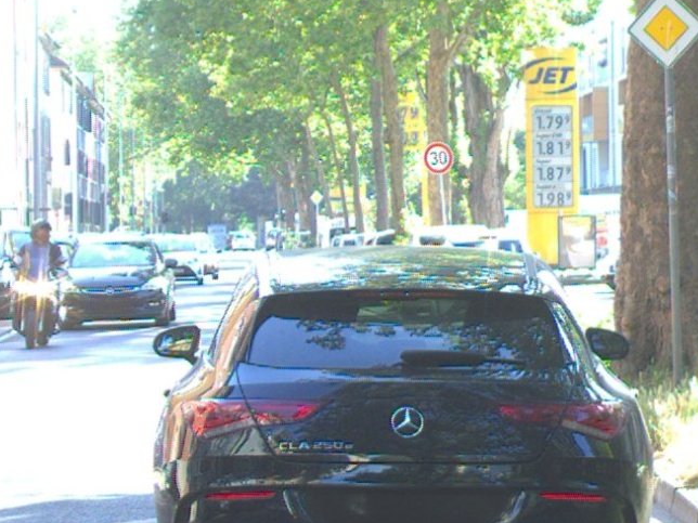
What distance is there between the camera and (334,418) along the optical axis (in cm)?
1233

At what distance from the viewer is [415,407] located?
12366 mm

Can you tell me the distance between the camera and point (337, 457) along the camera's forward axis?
485 inches

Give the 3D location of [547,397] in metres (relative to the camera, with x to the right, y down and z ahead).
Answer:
(0.67, 0.46, 12.43)

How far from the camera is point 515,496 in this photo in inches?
484

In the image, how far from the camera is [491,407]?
12.3 meters

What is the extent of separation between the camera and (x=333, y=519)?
1229 centimetres

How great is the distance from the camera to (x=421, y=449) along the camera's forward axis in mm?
12243

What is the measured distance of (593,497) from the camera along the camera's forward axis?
1234 cm

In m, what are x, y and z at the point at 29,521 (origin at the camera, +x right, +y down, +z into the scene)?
(-1.63, 1.32, 18.96)

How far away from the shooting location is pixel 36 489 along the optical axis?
70.4 feet
